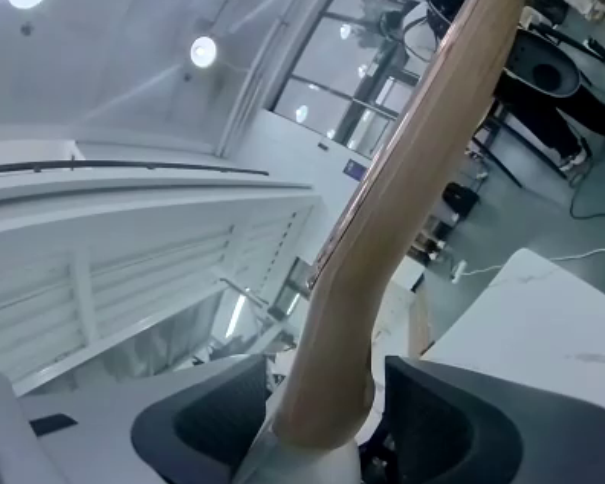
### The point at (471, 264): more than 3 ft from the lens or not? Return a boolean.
true

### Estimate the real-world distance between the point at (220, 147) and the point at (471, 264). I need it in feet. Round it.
16 ft or so.

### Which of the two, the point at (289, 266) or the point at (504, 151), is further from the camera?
The point at (289, 266) is more distant.

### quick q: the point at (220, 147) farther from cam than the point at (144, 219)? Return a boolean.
true

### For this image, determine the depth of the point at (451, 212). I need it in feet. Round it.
Looks like 10 ft.

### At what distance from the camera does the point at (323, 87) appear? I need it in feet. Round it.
That's 14 ft.

